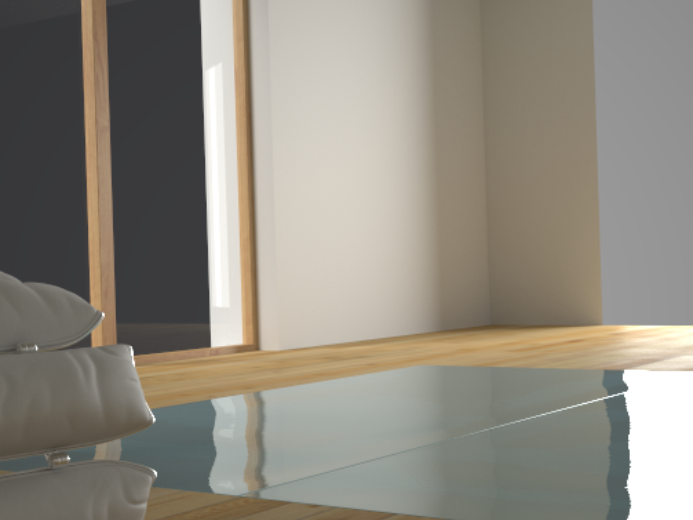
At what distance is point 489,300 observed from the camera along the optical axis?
755 cm

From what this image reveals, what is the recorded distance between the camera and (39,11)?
16.0 ft

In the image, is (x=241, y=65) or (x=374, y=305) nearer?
(x=241, y=65)

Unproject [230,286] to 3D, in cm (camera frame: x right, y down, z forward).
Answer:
(-55, 12, 578)

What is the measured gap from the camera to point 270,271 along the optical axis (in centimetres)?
585

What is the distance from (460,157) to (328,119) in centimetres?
135

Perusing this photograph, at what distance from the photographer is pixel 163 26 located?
545 centimetres

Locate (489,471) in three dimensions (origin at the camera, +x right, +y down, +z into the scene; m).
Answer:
(0.27, 0.40, 2.33)

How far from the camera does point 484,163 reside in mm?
7546

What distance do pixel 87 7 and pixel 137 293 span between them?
122cm

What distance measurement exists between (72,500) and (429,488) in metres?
0.78

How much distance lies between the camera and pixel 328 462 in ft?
8.16

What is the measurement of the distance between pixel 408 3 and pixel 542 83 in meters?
1.01

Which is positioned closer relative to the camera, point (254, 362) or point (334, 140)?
point (254, 362)

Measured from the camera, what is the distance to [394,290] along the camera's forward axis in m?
6.68

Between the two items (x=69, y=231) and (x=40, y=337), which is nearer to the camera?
(x=40, y=337)

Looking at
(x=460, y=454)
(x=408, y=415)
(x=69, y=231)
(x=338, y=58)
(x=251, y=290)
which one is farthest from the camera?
(x=338, y=58)

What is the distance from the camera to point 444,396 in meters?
3.63

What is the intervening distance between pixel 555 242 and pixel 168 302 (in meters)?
2.77

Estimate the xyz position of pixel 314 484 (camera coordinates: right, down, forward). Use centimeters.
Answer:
(-6, 41, 224)

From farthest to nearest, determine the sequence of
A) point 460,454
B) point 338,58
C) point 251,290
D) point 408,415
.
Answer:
point 338,58
point 251,290
point 408,415
point 460,454

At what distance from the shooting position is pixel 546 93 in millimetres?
7309

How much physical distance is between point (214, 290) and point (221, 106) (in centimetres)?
87
